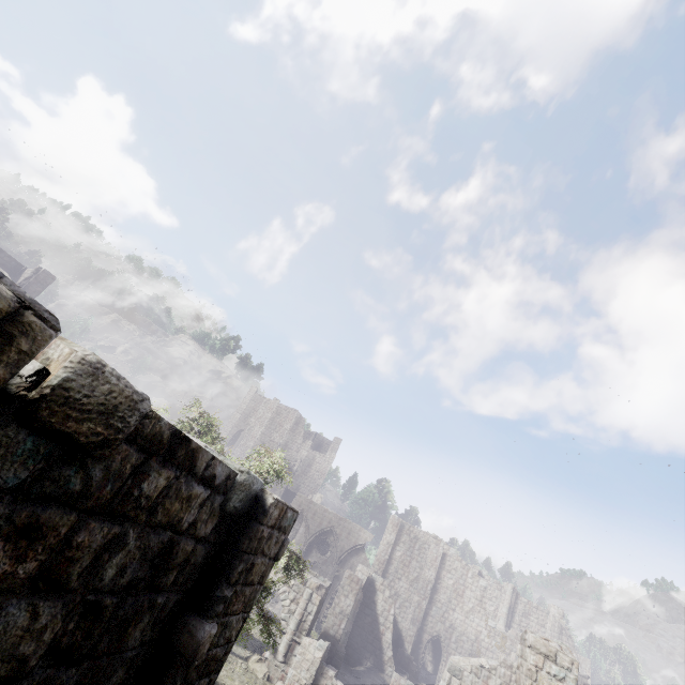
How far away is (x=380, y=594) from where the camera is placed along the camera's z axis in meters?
27.9

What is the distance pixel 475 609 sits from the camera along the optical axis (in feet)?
111

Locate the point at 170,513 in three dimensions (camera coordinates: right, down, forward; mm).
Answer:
(-1524, 1515, 3039)

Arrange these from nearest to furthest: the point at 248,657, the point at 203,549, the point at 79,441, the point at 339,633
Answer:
the point at 79,441 → the point at 203,549 → the point at 248,657 → the point at 339,633

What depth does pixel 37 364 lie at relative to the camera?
1.89 meters

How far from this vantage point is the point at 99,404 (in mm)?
2066

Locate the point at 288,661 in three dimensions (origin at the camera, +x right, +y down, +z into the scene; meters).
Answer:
(-2.98, 17.59, 18.86)

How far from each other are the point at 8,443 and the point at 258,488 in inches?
116

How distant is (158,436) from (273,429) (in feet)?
211

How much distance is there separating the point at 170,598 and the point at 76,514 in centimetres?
189

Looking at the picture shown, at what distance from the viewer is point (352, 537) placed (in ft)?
128

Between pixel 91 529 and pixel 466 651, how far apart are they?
141ft

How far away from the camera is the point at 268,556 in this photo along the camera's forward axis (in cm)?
462

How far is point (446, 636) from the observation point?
3319 centimetres

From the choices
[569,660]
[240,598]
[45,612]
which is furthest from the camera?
[569,660]

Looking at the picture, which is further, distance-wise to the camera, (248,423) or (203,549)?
(248,423)

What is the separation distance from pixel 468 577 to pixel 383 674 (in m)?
14.5

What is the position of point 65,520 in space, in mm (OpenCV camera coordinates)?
(-1737, 1119, 2150)

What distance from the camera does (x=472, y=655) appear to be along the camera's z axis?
3212cm

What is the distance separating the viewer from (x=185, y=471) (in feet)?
10.1

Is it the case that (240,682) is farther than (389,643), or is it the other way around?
(389,643)

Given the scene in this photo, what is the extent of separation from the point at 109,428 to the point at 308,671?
2337 centimetres

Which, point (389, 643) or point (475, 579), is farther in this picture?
point (475, 579)
